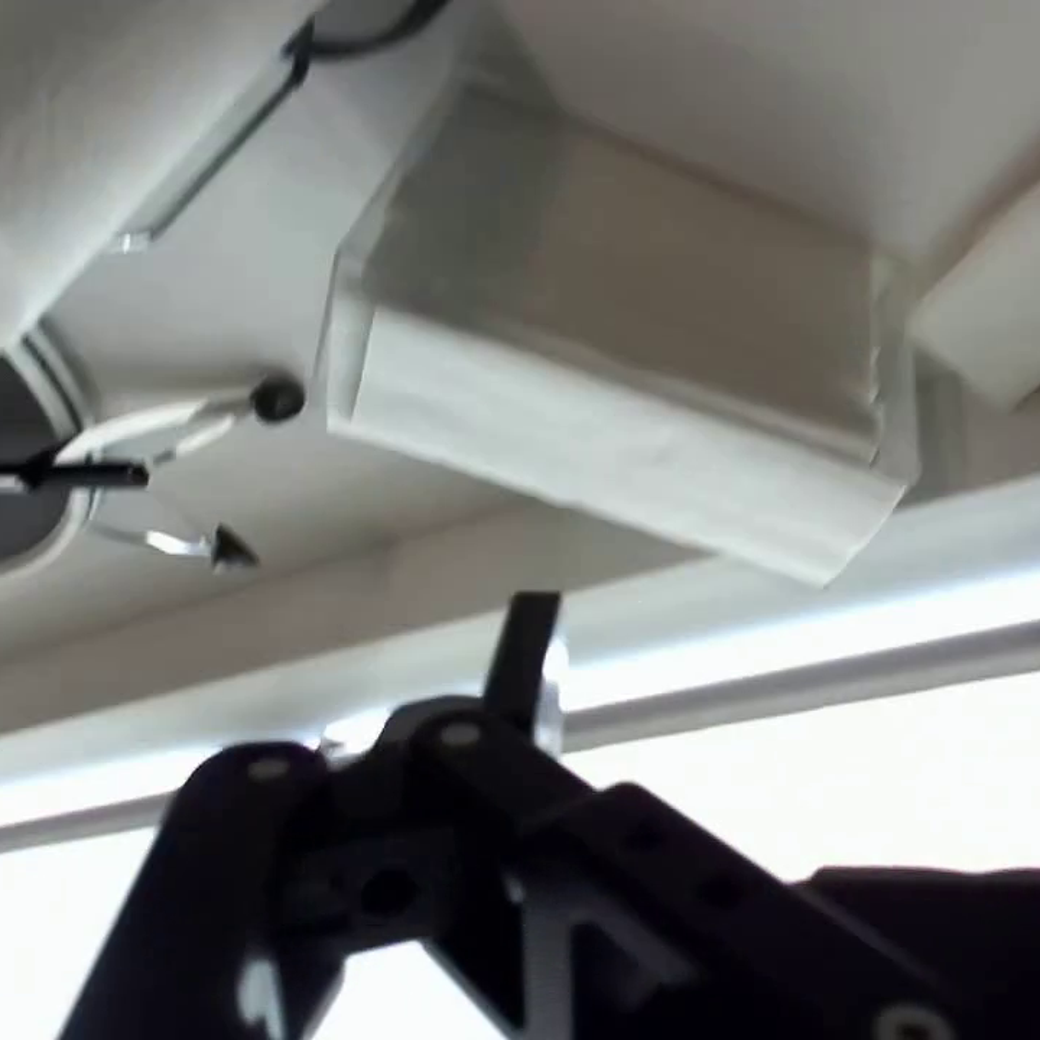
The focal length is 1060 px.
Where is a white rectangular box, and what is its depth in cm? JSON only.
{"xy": [639, 273], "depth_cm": 48.2}
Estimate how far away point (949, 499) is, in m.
0.580
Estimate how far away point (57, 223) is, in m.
0.285
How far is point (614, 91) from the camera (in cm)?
54.3
